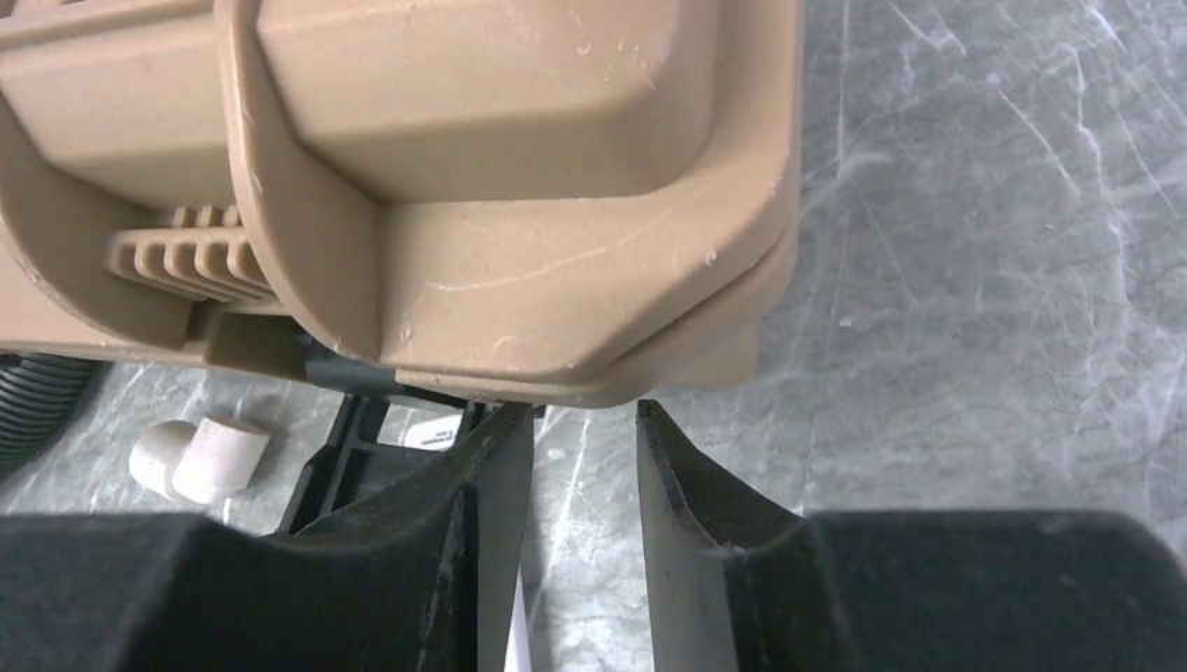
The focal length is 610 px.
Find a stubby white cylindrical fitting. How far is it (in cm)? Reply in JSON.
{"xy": [224, 451], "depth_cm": 31.0}
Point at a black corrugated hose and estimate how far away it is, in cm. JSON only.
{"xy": [42, 378], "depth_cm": 36.7}
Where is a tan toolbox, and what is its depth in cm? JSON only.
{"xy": [476, 182], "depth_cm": 8.7}
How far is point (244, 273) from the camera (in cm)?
9.9
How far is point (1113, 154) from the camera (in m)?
0.242
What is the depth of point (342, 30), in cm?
7.4
